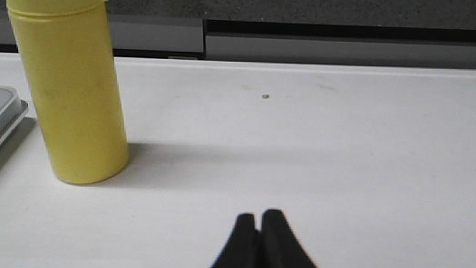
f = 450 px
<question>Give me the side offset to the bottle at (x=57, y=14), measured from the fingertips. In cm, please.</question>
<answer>left 13.4 cm</answer>
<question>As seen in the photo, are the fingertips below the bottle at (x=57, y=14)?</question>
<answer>yes</answer>
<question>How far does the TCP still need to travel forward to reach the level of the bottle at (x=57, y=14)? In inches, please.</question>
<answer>~7.7 in</answer>
